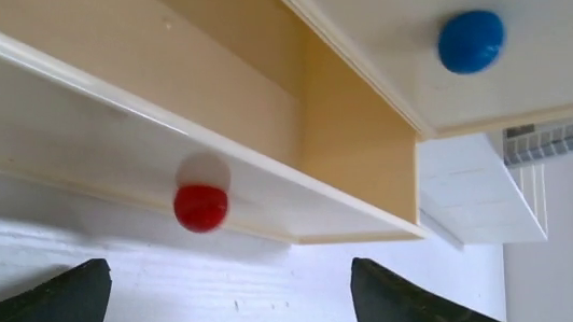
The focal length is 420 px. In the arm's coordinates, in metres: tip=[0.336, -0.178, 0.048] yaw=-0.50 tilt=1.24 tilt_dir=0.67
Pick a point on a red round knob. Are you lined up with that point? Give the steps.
Red round knob: pixel (200, 205)
Going straight down, the gripper lands at: (152, 271)
Gap right in the image ≈ -0.012 m (as if seen from straight overhead; perspective puts the point's pixel right of the landing spot)
Gap up in the image ≈ 0.021 m
Image right, in the arm's axes = (cos(yaw), sin(yaw)) = (cos(-0.50), sin(-0.50)) = (0.878, -0.479)
Image up, in the arm's axes = (-sin(yaw), cos(yaw)) = (0.479, 0.878)
Move = gap right × image right + gap up × image up = -0.012 × (0.878, -0.479) + 0.021 × (0.479, 0.878) = (0.000, 0.024) m
Target = tip + move = (0.336, -0.178) + (0.000, 0.024) = (0.336, -0.154) m
Distance to move = √(0.000² + 0.024²) = 0.024 m
Lined up (within 0.02 m)? 0.024 ≥ 0.02, so no
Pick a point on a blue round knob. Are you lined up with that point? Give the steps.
Blue round knob: pixel (473, 37)
Going straight down, the gripper lands at: (152, 271)
Gap right in the image ≈ 0.025 m
Gap up in the image ≈ 0.067 m
Image right, in the arm's axes = (cos(yaw), sin(yaw)) = (cos(-0.50), sin(-0.50)) = (0.878, -0.479)
Image up, in the arm's axes = (-sin(yaw), cos(yaw)) = (0.479, 0.878)
Move = gap right × image right + gap up × image up = 0.025 × (0.878, -0.479) + 0.067 × (0.479, 0.878) = (0.054, 0.047) m
Target = tip + move = (0.336, -0.178) + (0.054, 0.047) = (0.390, -0.131) m
Distance to move = √(0.054² + 0.047²) = 0.072 m
Lined up (within 0.02 m)? 0.072 ≥ 0.02, so no
